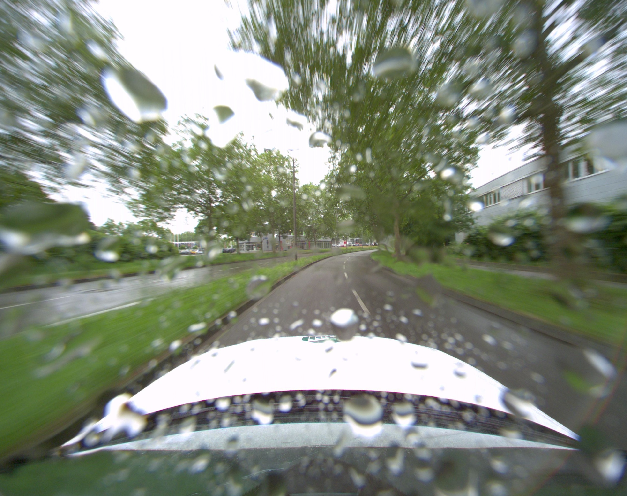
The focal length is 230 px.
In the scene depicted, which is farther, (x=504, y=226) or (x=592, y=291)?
(x=504, y=226)

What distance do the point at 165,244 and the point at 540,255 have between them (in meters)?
41.3

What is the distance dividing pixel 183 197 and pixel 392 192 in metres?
18.7

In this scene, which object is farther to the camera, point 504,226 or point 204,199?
point 204,199

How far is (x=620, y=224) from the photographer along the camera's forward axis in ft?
31.7

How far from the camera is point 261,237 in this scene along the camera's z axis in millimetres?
62303

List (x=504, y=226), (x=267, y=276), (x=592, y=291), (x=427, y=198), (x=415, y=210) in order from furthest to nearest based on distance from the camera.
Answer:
(x=415, y=210)
(x=427, y=198)
(x=504, y=226)
(x=267, y=276)
(x=592, y=291)

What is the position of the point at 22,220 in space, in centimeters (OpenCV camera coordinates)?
(-3617, -316, 2869)

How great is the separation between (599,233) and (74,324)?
18038mm

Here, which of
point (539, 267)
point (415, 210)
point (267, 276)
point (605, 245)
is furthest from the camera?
point (415, 210)

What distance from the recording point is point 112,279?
12.1 meters

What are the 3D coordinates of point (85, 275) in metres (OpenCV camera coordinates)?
(-11.36, 1.37, 11.48)

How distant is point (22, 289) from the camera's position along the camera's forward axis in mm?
8893

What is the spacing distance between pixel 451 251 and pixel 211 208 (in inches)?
1052

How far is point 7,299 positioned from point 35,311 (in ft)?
10.3

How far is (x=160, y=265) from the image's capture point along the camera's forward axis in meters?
16.2

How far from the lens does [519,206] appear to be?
88.6 feet

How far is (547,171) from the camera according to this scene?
19.4 feet

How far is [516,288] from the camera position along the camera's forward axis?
6802 millimetres

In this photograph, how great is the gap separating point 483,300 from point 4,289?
625 inches

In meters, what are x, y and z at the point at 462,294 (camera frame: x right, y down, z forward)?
(4.37, 1.43, 7.10)

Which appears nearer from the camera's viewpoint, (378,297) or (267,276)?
(378,297)

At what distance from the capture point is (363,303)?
21.9 ft
